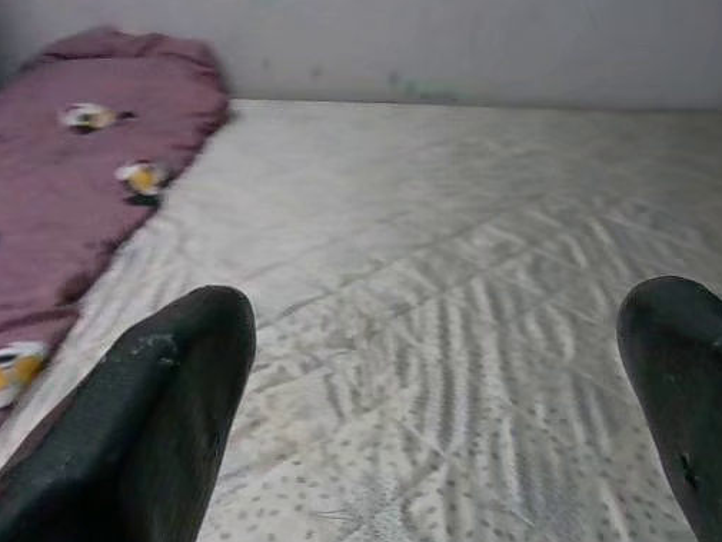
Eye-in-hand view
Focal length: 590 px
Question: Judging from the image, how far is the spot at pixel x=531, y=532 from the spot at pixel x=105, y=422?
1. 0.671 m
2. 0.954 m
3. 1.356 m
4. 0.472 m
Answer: 4

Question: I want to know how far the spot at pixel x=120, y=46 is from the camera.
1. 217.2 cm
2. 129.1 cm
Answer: 2

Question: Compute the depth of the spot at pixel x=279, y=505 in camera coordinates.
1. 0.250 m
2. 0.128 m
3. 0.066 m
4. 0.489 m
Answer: 4

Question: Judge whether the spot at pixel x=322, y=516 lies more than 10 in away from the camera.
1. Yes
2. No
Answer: 1

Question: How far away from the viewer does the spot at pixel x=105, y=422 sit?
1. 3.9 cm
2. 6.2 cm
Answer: 2

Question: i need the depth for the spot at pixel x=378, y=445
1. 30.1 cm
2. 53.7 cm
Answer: 2

